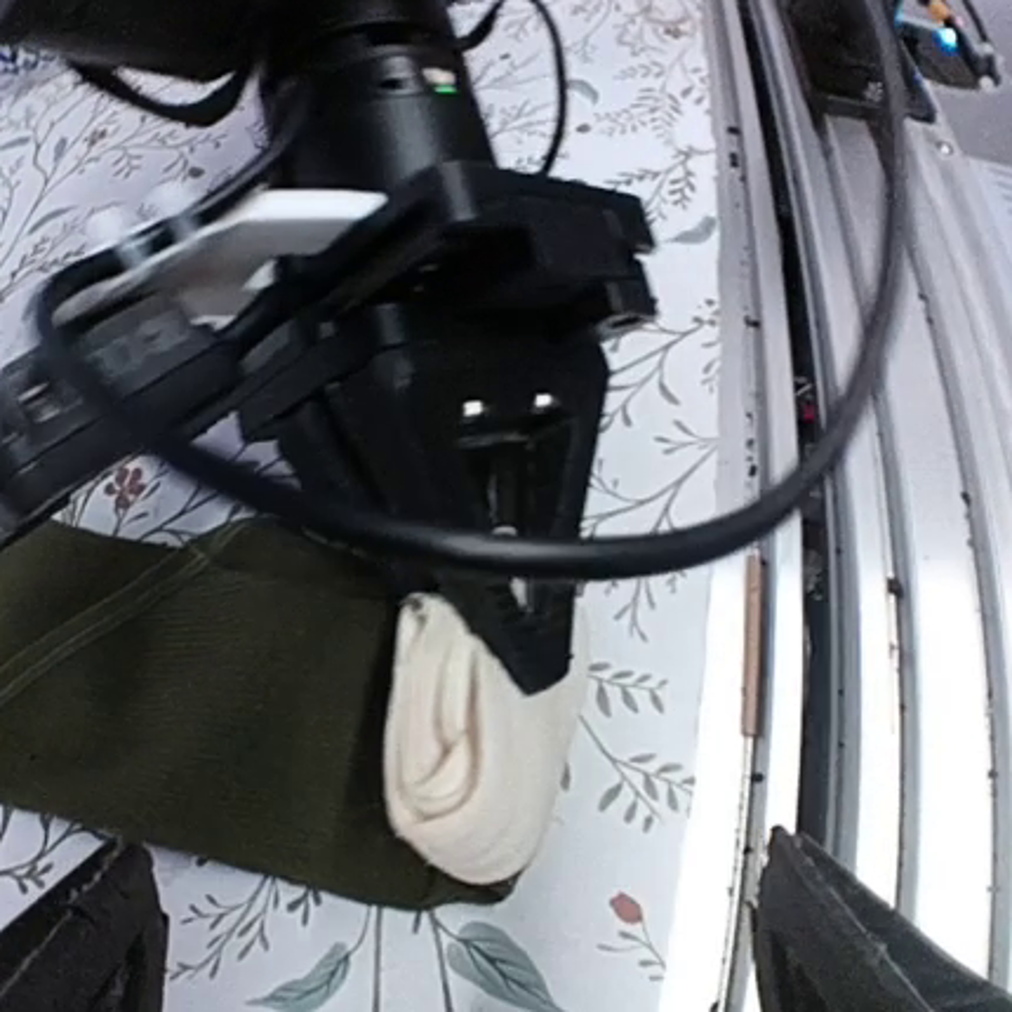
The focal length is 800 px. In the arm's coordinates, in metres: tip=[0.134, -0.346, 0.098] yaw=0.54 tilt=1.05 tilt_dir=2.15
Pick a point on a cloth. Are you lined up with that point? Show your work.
Cloth: at (474, 749)
Going straight down, the gripper lands at: (485, 921)
Error right in the image ≈ 0.000 m
Error up in the image ≈ 0.031 m
Image right, in the arm's axes = (cos(yaw), sin(yaw)) = (cos(0.54), sin(0.54)) = (0.858, 0.514)
Image up, in the arm's axes = (-sin(yaw), cos(yaw)) = (-0.514, 0.858)
Move = error right × image right + error up × image up = 0.000 × (0.858, 0.514) + 0.031 × (-0.514, 0.858) = (-0.016, 0.027) m
New position = tip + move = (0.134, -0.346) + (-0.016, 0.027) = (0.118, -0.319) m
Length of the move = √((-0.016)² + 0.027²) = 0.031 m
Lined up (within 0.02 m)? 0.031 ≥ 0.02, so no
